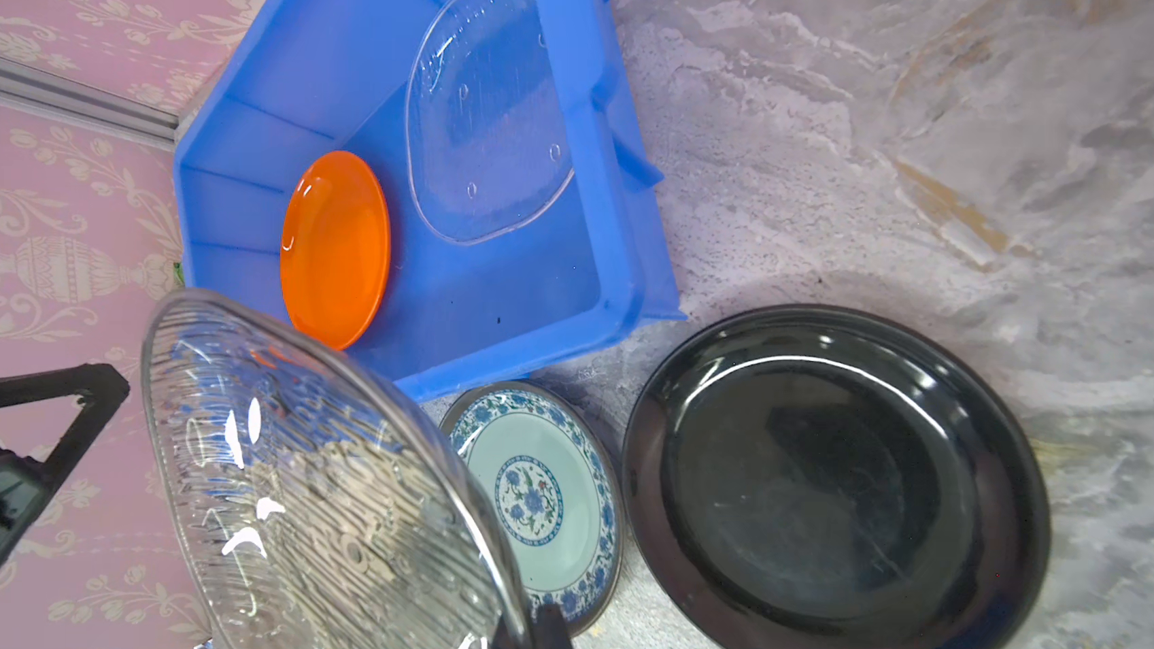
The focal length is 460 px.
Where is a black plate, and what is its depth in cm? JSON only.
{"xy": [837, 501], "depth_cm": 19.7}
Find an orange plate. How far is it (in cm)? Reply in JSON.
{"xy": [338, 220], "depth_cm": 38.3}
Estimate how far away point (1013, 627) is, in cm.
15.5
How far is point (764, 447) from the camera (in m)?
0.213
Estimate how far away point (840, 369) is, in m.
0.187
